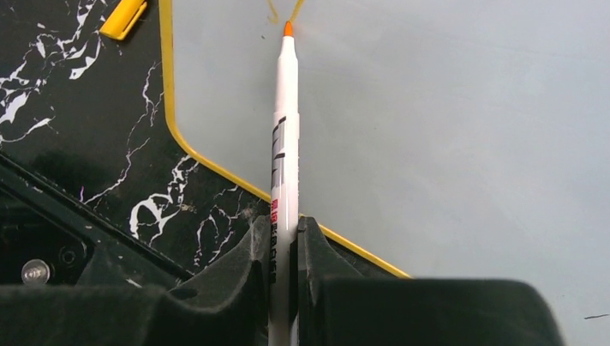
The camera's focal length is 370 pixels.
which is deeper the spot at column 192, row 29 or the spot at column 299, row 250 -> the spot at column 192, row 29
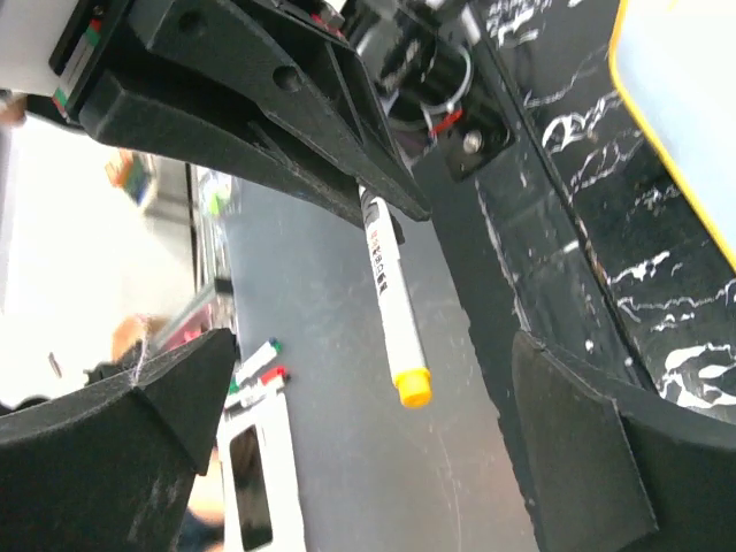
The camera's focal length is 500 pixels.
which is deeper the spot at column 604, row 376 or the spot at column 213, row 351 -> the spot at column 213, row 351
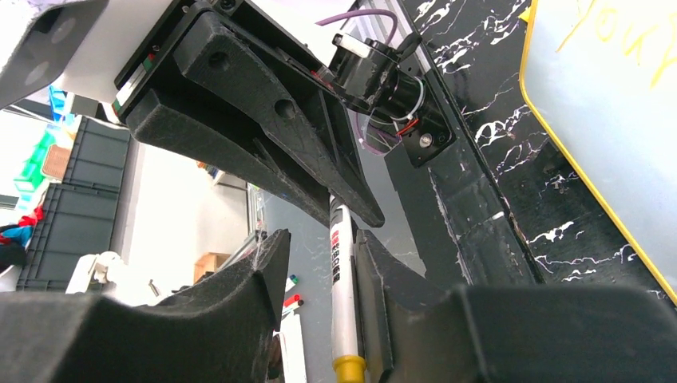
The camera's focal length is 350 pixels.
which is deeper the spot at column 68, row 313 or the spot at column 598, row 195 -> the spot at column 598, row 195
